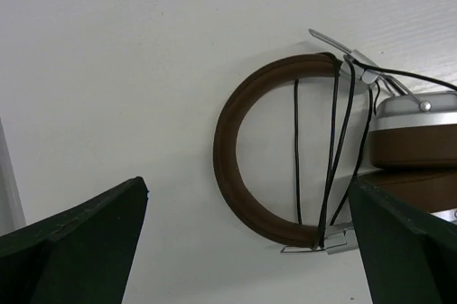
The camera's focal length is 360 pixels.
How far are the gripper fingertips from the headphones near (426, 136)?
a: 19.3 centimeters b: 12.3 centimeters c: 47.5 centimeters d: 30.2 centimeters
Answer:
b: 12.3 centimeters
